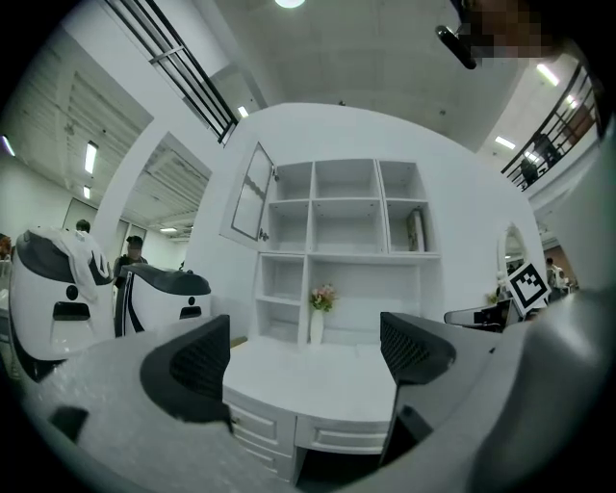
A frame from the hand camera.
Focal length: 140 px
Give me the range from the camera to the white cabinet door at [255, 194]. (Unit: m)
Answer:
approximately 0.747m
How far do you reckon the spot at pixel [350, 133] is from the white cabinet door at [255, 194] in m?
Answer:
approximately 1.225m
Could you work out the distance between the spot at pixel [334, 150] and the spot at pixel [430, 183] in m?
Answer:
approximately 0.881m
How far into the scene is the spot at pixel [258, 341], counting from the camera in m?
Answer:
approximately 0.706m
depth check: the spot at pixel [350, 133] beyond the spot at pixel [232, 219]? True or false?
Answer:
true
How much farther off is the spot at pixel [175, 256] than the spot at pixel [334, 150] in m?
Answer:
approximately 2.823m
